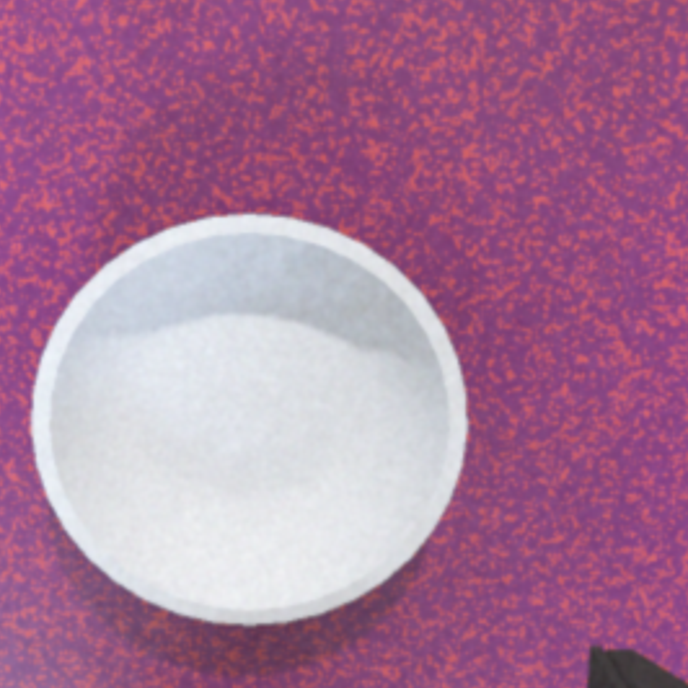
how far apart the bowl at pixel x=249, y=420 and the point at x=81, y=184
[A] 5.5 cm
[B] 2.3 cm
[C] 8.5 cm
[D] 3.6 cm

[A] 5.5 cm

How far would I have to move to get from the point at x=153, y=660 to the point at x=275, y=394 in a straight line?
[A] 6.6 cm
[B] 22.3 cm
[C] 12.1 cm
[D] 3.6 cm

[A] 6.6 cm

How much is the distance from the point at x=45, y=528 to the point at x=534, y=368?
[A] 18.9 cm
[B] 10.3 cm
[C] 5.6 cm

[B] 10.3 cm

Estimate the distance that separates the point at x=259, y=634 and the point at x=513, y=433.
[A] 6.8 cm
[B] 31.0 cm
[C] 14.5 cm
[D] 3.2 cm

[A] 6.8 cm

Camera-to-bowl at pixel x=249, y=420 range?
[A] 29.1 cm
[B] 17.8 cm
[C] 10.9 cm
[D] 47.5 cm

[B] 17.8 cm

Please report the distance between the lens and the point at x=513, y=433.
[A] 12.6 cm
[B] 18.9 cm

[B] 18.9 cm

